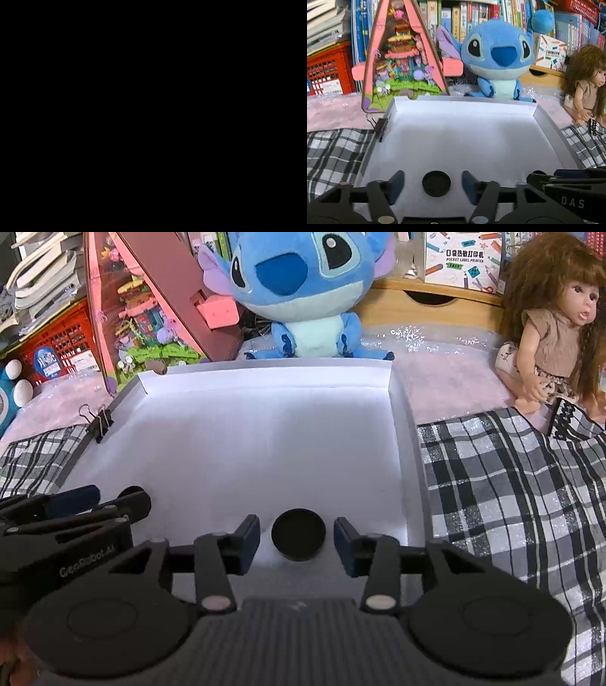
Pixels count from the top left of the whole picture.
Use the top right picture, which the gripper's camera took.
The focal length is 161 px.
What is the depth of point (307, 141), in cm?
22.6
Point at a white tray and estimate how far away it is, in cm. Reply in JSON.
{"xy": [478, 137], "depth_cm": 24.6}
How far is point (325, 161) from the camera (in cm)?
19.7
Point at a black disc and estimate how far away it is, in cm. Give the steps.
Location: (436, 183)
Endpoints: (422, 186), (450, 181)
Apparent size = sqrt((450 - 422)^2 + (186 - 181)^2) = 28 px
Physical size ≈ 3.4 cm
Depth = focal length * physical size / apparent size = 161 * 3.4 / 28 = 19.6 cm
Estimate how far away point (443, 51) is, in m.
0.293
